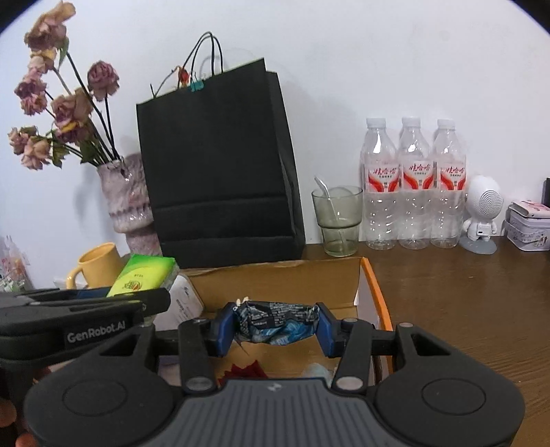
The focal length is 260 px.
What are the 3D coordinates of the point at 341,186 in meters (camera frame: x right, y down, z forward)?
(0.120, -0.112, 0.445)

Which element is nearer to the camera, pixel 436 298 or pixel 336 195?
pixel 436 298

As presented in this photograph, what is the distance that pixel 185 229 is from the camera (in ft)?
1.386

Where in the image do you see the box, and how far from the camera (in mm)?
(373, 285), 222 mm

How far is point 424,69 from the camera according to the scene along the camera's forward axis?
30.4 cm

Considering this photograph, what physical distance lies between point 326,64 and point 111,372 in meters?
0.475

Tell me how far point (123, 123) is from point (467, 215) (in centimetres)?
76.0

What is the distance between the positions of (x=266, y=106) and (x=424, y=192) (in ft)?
0.909

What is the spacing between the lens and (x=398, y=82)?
33.1 cm

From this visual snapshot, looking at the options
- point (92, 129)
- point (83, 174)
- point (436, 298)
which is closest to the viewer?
point (436, 298)

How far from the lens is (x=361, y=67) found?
336mm

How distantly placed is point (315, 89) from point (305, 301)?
1.133 ft

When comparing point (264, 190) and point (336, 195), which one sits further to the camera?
point (336, 195)

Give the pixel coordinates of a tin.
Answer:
(530, 226)

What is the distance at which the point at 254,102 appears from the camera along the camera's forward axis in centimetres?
30.7

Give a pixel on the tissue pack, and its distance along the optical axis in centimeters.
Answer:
(143, 275), 18.4 centimeters

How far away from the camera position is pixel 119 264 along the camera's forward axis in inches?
17.97

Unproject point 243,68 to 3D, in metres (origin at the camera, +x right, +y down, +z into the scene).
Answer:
(-0.045, -0.247, 0.287)

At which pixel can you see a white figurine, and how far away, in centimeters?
(481, 213), 33.1 centimeters

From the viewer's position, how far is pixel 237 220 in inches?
15.46

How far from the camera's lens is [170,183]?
15.52 inches

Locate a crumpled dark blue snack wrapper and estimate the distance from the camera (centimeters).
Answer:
(276,323), 12.6 centimeters
